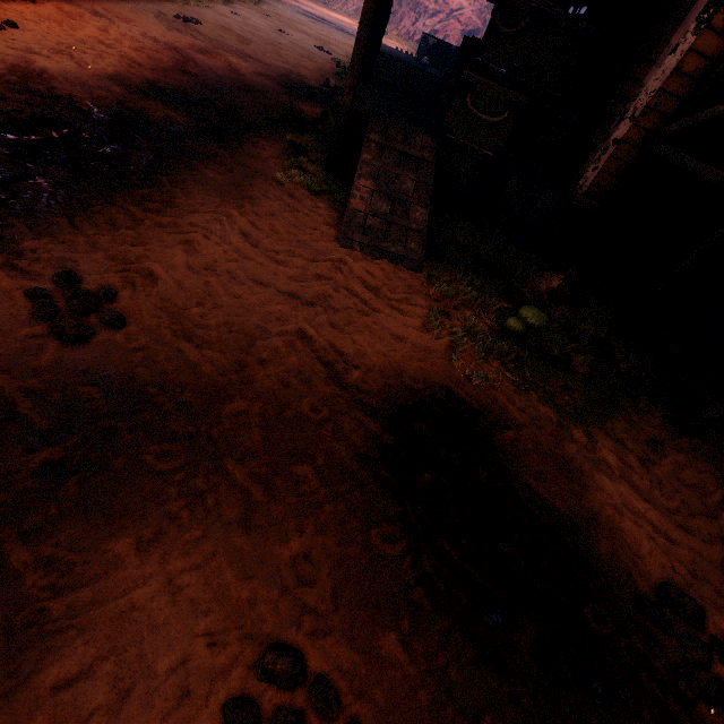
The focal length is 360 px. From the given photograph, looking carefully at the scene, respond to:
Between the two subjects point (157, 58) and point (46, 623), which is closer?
point (46, 623)

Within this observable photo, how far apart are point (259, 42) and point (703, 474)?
16003 millimetres

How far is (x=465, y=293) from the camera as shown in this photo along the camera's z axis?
14.1 feet

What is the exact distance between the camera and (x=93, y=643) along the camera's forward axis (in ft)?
4.93

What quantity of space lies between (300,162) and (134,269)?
12.0ft

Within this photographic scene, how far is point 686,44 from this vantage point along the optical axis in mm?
4527

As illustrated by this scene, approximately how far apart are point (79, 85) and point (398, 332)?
6.08 m

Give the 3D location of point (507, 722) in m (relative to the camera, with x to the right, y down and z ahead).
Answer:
(0.70, 1.73, 1.74)

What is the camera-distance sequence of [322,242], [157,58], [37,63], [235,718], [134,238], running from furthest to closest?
[157,58] > [37,63] > [322,242] > [134,238] > [235,718]

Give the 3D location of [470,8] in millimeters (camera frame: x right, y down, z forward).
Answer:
(10595, -34668, 35500)

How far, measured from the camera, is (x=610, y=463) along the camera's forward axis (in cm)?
321

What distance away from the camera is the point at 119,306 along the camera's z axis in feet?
9.01

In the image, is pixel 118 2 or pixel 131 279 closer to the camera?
pixel 131 279

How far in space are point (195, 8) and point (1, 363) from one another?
16795 millimetres

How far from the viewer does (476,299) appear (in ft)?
14.1

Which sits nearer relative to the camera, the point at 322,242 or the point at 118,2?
the point at 322,242

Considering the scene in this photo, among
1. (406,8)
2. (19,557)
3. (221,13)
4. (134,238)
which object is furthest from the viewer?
(406,8)

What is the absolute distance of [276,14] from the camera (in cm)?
1912

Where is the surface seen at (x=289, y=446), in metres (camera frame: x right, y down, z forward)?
(-0.48, 0.56, 2.38)

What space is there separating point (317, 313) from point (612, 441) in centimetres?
303

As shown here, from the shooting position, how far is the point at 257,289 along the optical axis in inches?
132

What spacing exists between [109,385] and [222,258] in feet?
5.58

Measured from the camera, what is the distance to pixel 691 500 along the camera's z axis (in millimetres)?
3215
